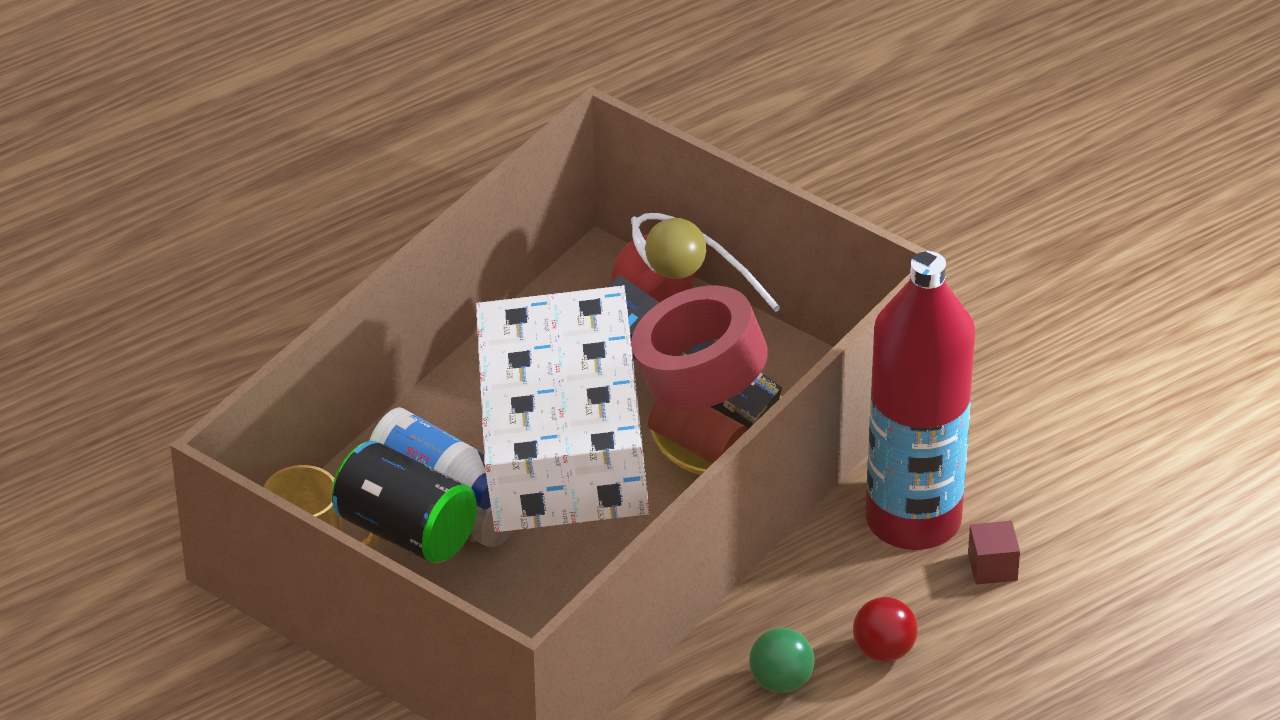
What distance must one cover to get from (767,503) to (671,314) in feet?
0.637

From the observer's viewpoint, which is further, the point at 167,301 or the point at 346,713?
the point at 167,301

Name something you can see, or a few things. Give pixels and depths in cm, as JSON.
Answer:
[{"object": "bottle", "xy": [919, 411], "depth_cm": 364.3}, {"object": "cylinder", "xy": [696, 429], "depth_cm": 378.2}]

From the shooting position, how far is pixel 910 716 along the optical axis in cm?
362.2

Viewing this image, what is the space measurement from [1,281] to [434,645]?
0.727 metres

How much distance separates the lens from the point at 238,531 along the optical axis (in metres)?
3.637

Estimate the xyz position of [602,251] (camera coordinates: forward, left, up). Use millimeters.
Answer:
(4048, 36, 105)

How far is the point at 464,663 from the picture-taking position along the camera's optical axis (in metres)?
3.530

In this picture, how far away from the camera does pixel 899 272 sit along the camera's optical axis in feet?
12.558

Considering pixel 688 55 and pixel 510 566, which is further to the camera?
pixel 688 55

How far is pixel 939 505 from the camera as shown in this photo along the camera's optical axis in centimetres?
373.0

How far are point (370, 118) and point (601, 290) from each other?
0.527 meters

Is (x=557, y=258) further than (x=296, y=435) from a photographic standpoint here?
Yes

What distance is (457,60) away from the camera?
4.261 metres

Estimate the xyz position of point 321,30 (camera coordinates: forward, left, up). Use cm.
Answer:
(429.6, 32.8, 33.9)

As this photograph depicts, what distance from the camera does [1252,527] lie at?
3.783 metres

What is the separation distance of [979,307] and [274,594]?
0.769 meters

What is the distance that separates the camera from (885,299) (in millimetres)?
3753
